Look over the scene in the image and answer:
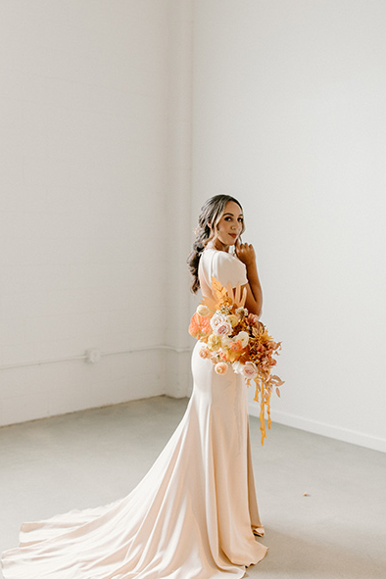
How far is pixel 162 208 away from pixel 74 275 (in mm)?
1236

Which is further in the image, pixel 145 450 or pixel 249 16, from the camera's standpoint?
pixel 249 16

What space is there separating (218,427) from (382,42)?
329 centimetres

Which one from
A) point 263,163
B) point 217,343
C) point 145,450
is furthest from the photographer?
point 263,163

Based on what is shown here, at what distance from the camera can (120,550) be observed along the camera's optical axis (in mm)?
3001

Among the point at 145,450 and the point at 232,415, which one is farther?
the point at 145,450

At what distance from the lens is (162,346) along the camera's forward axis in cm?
654

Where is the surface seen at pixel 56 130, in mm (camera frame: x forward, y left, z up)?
(5570, 1171, 1358)

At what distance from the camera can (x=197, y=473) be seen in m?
3.13

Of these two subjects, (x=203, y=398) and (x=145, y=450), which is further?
(x=145, y=450)

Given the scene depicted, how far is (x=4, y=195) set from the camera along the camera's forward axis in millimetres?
5265

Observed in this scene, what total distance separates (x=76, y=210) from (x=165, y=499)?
3300 millimetres

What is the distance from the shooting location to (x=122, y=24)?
600 cm

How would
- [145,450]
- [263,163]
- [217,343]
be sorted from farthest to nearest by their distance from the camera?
1. [263,163]
2. [145,450]
3. [217,343]

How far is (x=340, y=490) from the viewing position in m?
4.16

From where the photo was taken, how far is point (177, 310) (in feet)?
21.1

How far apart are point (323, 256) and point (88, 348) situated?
227cm

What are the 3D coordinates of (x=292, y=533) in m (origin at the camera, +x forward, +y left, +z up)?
(3.51, -0.54, -1.32)

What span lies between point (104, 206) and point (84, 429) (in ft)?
6.65

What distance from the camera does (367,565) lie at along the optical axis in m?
3.17

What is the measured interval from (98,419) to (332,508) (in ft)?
7.95

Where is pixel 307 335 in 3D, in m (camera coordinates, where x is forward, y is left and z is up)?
(5.44, -0.95, -0.39)

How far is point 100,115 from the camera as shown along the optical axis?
5883 millimetres
